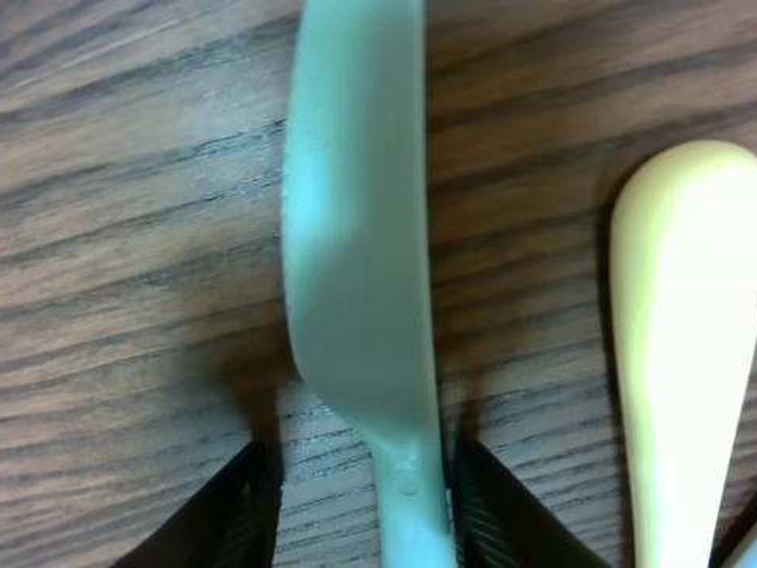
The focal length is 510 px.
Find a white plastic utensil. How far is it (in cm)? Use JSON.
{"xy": [693, 237], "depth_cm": 7.3}
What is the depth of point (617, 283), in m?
0.078
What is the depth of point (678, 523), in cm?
9.2
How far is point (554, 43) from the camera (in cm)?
6.8
